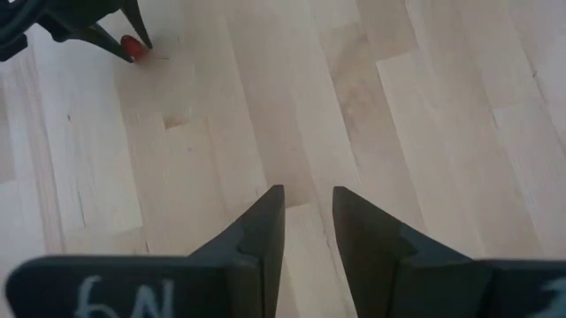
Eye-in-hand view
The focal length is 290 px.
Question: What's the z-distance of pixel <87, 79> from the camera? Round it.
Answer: 33 cm

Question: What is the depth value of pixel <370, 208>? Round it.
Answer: 9 cm

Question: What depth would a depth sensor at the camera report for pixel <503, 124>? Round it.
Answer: 28 cm

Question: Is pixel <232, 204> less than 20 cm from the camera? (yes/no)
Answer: no

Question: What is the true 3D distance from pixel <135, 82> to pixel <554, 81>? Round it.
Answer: 43 cm

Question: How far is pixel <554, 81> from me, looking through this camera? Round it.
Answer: 27 cm

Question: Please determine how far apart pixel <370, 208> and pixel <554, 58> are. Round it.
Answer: 33 cm

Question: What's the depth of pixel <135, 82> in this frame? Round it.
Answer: 32 cm

